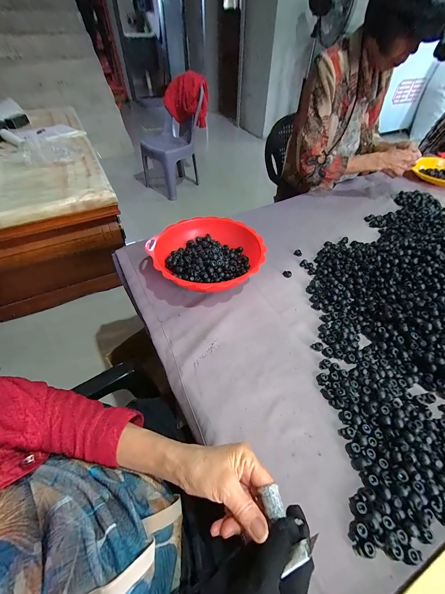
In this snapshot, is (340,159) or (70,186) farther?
(70,186)

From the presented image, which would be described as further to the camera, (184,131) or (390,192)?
(184,131)

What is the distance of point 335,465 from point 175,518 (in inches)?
8.50

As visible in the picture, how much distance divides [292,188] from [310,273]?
55.7 centimetres

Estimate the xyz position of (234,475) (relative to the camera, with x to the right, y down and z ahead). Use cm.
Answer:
(1.3, 18.4, 26.1)

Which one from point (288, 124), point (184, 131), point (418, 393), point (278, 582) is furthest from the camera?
point (184, 131)

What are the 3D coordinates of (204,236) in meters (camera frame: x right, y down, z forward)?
(-0.046, -0.155, 0.642)

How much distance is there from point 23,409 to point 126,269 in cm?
38.4

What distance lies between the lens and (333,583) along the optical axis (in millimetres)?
275

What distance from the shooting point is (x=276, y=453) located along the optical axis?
1.163 feet

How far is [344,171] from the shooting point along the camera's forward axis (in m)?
0.813

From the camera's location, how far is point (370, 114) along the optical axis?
888 millimetres

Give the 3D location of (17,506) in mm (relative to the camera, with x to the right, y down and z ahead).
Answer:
(-167, 171, 208)

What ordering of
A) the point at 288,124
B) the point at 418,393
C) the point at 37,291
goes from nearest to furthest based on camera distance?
1. the point at 418,393
2. the point at 288,124
3. the point at 37,291

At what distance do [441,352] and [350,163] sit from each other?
64.3cm

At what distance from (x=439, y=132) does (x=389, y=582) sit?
85.03 inches

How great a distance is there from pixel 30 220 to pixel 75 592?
106.5 cm

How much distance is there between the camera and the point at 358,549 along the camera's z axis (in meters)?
0.287

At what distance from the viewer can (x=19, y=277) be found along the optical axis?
1081mm

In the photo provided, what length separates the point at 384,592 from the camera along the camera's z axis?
0.271 meters

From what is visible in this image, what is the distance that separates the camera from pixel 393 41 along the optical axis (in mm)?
677

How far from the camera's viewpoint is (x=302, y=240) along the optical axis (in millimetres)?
703
